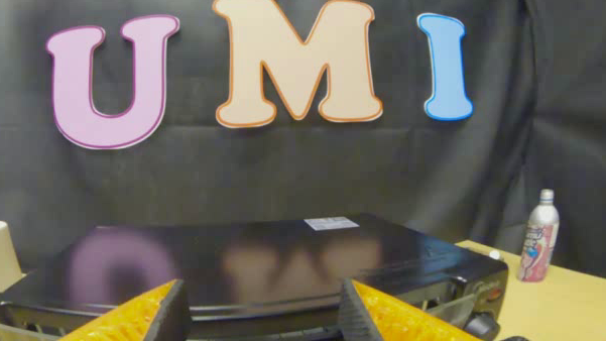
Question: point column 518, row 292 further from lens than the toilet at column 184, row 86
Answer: Can't see any toilet

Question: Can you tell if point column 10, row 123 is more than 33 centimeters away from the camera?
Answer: Yes

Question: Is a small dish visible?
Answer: No

